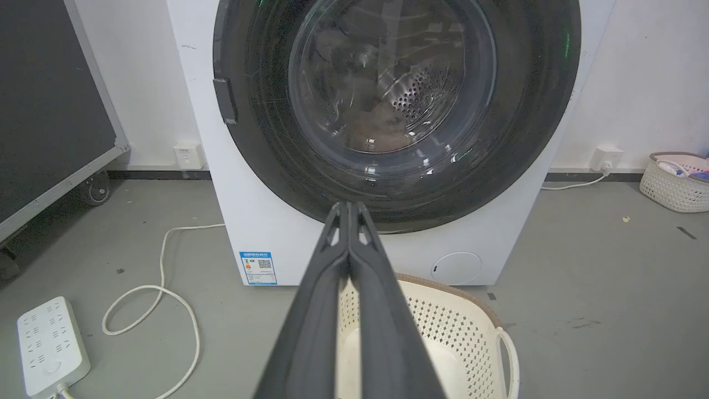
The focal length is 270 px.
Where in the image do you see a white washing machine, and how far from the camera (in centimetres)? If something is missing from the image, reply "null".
(266,221), 54 cm

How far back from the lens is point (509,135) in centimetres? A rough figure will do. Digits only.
40

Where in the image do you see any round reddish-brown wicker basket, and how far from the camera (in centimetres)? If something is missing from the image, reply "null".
null

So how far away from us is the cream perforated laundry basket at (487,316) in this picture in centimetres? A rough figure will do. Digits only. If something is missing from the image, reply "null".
46

